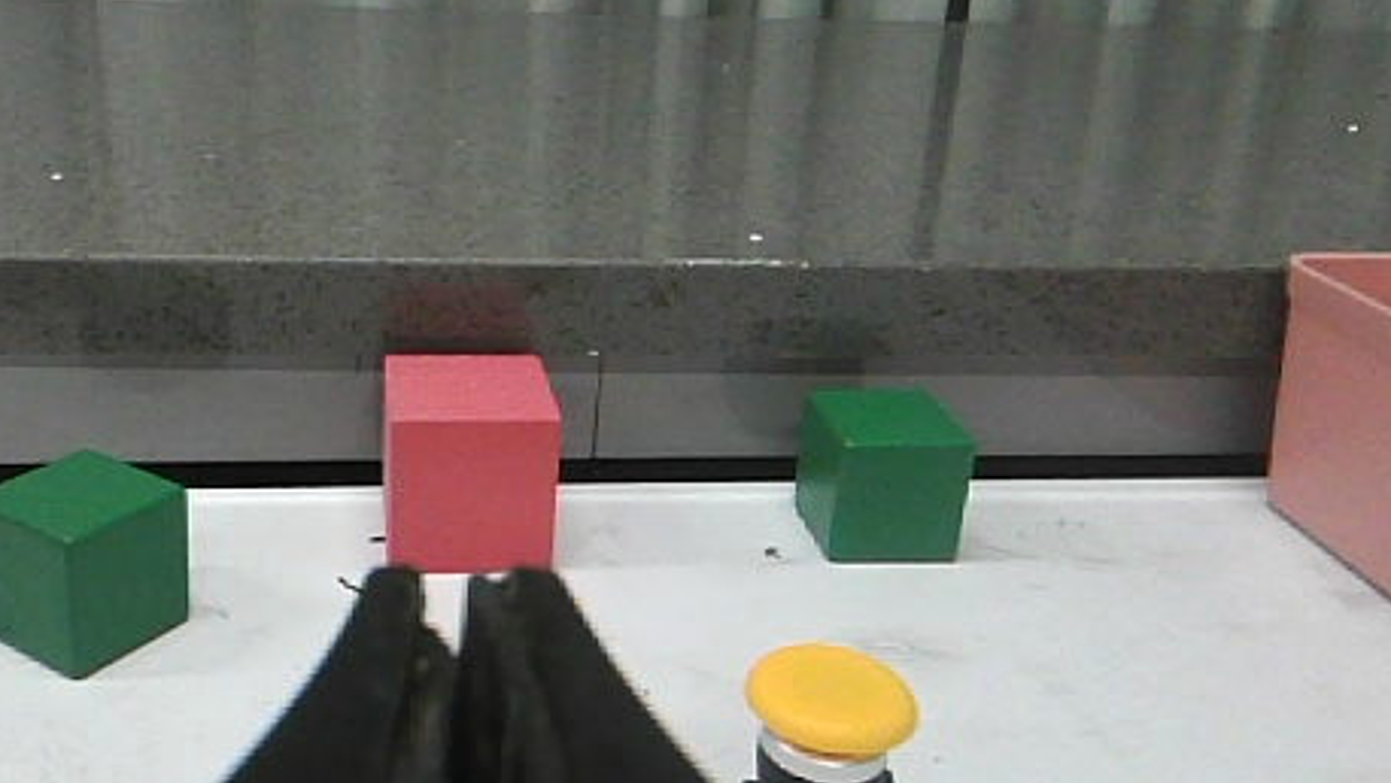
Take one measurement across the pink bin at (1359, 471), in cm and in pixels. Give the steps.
Real span: about 12.1 cm
Edges: (1359, 256), (1359, 569)
Apparent span = 569 - 256 = 313 px
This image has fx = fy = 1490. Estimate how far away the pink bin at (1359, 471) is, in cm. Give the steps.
Depth = focal length * real span / apparent span = 1490 * 12.1 / 313 = 57.6 cm
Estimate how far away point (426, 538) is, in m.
0.524
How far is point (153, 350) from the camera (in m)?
0.571
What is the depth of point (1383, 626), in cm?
52.0
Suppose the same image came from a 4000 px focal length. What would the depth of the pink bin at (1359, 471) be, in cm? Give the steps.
Depth = focal length * real span / apparent span = 4000 * 12.1 / 313 = 154.6 cm
